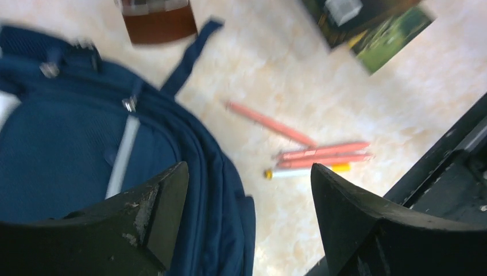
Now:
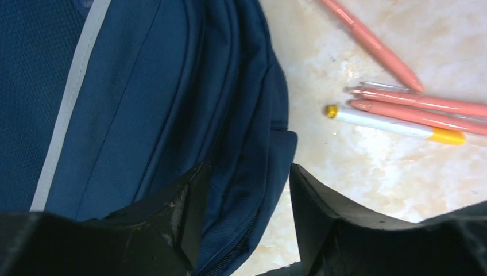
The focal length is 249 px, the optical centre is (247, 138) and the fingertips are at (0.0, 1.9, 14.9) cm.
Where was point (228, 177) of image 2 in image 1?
[218, 235]
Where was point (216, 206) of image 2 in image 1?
[215, 261]
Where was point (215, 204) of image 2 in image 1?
[215, 260]
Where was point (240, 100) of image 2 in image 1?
[213, 186]
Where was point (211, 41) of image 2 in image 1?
[188, 157]
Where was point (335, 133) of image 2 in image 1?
[276, 188]
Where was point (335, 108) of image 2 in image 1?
[270, 171]
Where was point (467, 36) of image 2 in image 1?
[325, 110]
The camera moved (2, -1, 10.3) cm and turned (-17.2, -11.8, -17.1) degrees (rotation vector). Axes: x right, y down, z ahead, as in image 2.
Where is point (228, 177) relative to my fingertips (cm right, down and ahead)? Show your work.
In image 1: (218, 235)
Lens distortion: small
Without the rotation = (218, 235) rotated by (17.2, 11.8, 17.1) degrees = (255, 152)
Shift in x = 255 - 228 = 27 px
Pixels from centre = 255 - 247 = 8 px
Depth = (focal length * move right - pixels from centre * move ahead) / shift = (249 * 2 - 8 * 10.3) / 27 = (498 - 82.4) / 27 = 415.6 / 27 = 15.4 cm
Right of the camera = (x - centre x) * depth / focal length = (228 - 247) * 15.4 / 249 = -1.2 cm
Down from the camera = (y - centre y) * depth / focal length = (177 - 138) * 15.4 / 249 = 2.4 cm
From the fingertips = (right, down, depth) - fingertips = (-1.2, 2.4, 15.4) - (0.0, 1.9, 14.9) = (-1.2, 0.5, 0.5) cm
Would the fingertips close on that exact spot? yes
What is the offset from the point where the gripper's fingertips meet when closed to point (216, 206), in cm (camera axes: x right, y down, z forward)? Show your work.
In image 1: (215, 261)
Lens distortion: small
Without the rotation = (215, 261) rotated by (17.2, 11.8, 17.1) degrees = (246, 172)
Shift in y = 172 - 206 = -34 px
Pixels from centre = 172 - 138 = 34 px
Depth = (focal length * move down - pixels from centre * move ahead) / shift = (249 * (-1) - 34 * 10.3) / (-34) = (-249 - 350.2) / (-34) = -599.2 / (-34) = 17.6 cm
Right of the camera = (x - centre x) * depth / focal length = (216 - 247) * 17.6 / 249 = -2.2 cm
Down from the camera = (y - centre y) * depth / focal length = (206 - 138) * 17.6 / 249 = 4.8 cm
From the fingertips = (right, down, depth) - fingertips = (-2.2, 4.8, 17.6) - (0.0, 1.9, 14.9) = (-2.2, 2.9, 2.7) cm
Would the fingertips close on that exact spot? no
